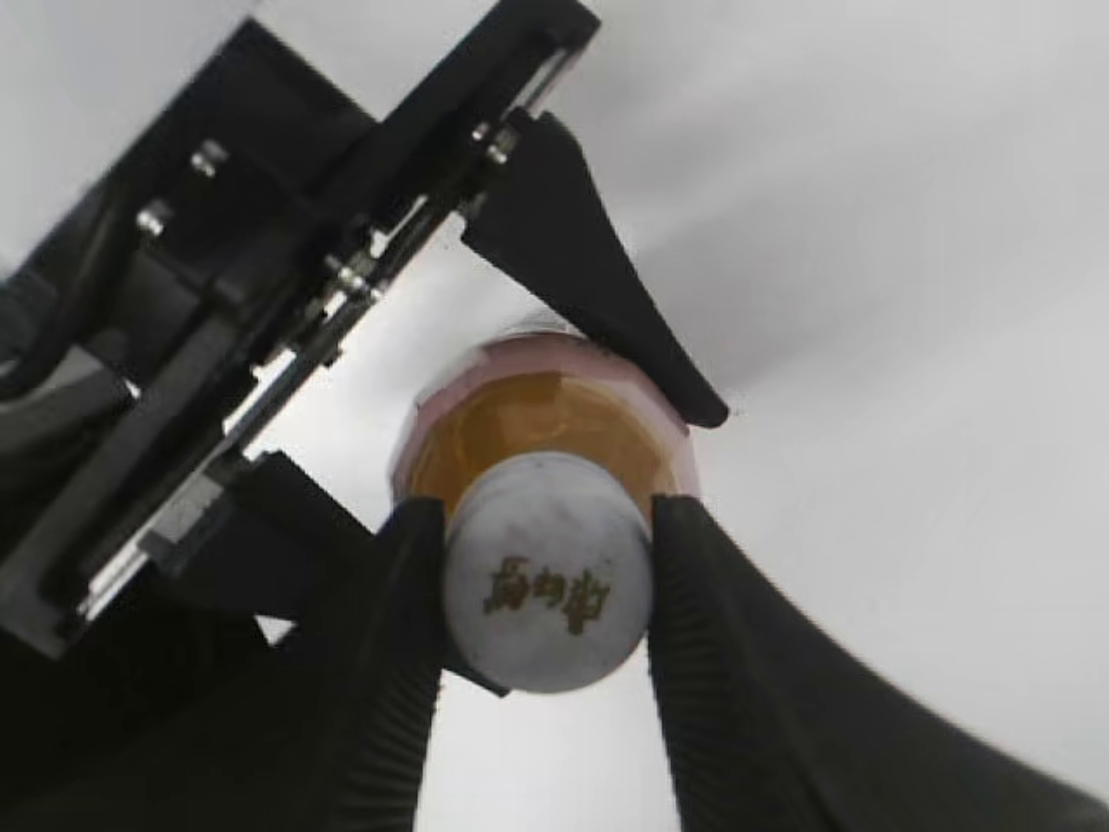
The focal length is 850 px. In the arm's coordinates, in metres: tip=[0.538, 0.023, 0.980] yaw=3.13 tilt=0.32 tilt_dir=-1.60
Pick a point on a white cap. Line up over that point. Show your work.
White cap: at (546, 593)
Where the gripper would land: (550, 562)
Error right in the picture ≈ -0.001 m
Error up in the picture ≈ 0.001 m
Picture right, in the arm's axes = (cos(yaw), sin(yaw)) = (cos(3.13), sin(3.13)) = (-1.000, 0.012)
Picture up, in the arm's axes = (-sin(yaw), cos(yaw)) = (-0.012, -1.000)
Move = error right × picture right + error up × picture up = -0.001 × (-1.000, 0.012) + 0.001 × (-0.012, -1.000) = (0.001, -0.001) m
Target = tip + move = (0.538, 0.023) + (0.001, -0.001) = (0.539, 0.022) m
Distance to move = √(0.001² + (-0.001)²) = 0.001 m
Lined up already (within 0.02 m)? 0.001 < 0.02, so yes
